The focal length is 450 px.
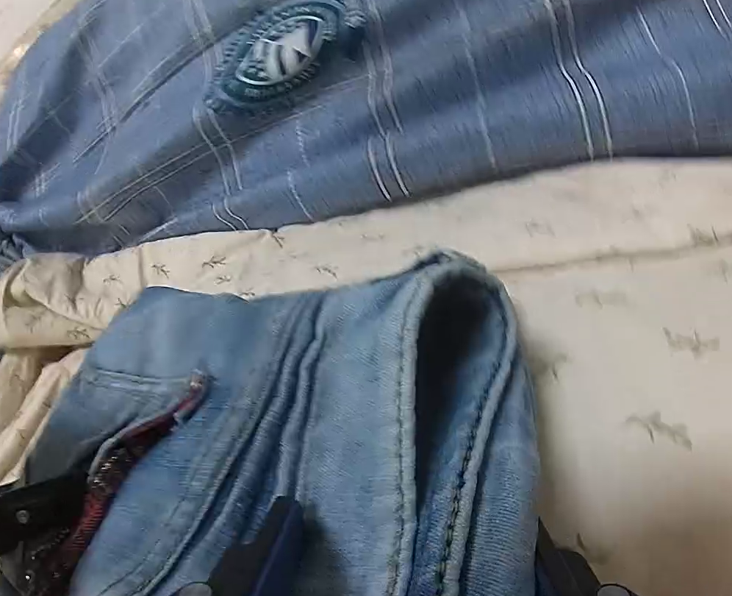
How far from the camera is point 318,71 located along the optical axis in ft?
1.159

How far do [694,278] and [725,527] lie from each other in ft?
0.418

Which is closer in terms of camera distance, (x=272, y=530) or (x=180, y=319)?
(x=272, y=530)

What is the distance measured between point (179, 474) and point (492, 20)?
1.205 ft

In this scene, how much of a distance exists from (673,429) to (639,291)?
0.267 feet

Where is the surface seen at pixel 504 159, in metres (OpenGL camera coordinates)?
(0.096, 0.103, -0.305)

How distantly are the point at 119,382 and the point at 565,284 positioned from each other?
0.214 meters

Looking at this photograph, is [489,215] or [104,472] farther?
[489,215]

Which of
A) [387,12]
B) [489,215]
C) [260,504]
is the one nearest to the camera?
[260,504]

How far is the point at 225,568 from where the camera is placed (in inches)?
3.02

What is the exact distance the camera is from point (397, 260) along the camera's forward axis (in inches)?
11.32

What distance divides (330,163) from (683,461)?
319mm

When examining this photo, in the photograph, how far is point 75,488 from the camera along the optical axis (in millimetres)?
130

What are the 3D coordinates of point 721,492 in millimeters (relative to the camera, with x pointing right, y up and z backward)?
(114, -56, -101)

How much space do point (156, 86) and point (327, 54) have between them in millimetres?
208

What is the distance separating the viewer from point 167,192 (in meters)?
0.413

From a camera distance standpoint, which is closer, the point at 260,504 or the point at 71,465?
the point at 260,504

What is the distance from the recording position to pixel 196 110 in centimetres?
37.1

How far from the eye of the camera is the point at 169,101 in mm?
406

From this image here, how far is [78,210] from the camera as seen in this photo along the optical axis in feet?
1.347

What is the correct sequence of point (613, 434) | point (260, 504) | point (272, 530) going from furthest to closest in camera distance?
1. point (613, 434)
2. point (260, 504)
3. point (272, 530)

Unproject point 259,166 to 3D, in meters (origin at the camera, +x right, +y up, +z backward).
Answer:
(-0.097, 0.121, -0.391)

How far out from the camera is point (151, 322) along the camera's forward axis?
0.620ft
